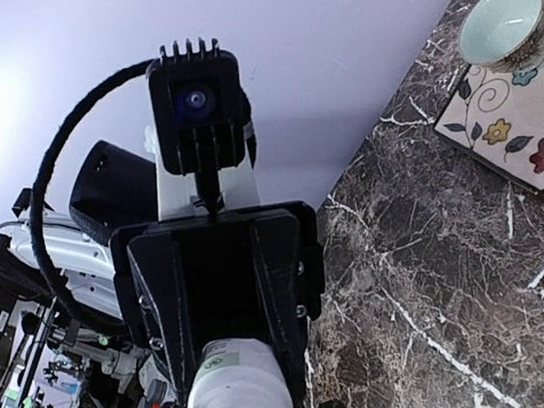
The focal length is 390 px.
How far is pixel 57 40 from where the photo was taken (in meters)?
0.555

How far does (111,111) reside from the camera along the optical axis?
2.047 ft

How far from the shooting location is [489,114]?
39.1 centimetres

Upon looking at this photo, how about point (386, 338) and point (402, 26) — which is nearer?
point (386, 338)

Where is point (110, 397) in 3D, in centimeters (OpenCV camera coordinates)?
(-147.3, 177.1, 308.2)

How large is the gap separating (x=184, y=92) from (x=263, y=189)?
0.572 m

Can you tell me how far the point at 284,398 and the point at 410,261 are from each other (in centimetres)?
37.3

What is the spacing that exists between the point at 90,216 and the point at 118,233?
7.5 centimetres

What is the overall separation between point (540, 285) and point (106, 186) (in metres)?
0.338

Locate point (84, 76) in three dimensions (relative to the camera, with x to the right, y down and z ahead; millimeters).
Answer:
(-315, -220, 588)

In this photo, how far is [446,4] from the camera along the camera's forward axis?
0.620 m

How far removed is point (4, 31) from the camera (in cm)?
52.6

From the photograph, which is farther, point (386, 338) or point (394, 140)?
point (394, 140)

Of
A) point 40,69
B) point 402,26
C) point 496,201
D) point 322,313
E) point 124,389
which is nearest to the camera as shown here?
point 496,201

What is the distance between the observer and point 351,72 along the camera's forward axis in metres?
0.652

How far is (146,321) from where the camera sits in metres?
0.165

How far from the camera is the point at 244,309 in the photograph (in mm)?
183

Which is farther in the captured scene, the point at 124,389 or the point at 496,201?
the point at 124,389

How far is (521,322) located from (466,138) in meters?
0.217

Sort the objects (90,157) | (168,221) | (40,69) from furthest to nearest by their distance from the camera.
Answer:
(40,69), (90,157), (168,221)

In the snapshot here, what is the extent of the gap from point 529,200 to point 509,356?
0.468 feet

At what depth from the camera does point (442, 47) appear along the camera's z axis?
0.543 m

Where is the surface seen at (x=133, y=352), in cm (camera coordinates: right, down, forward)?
(-49.1, 52.8, 126.4)
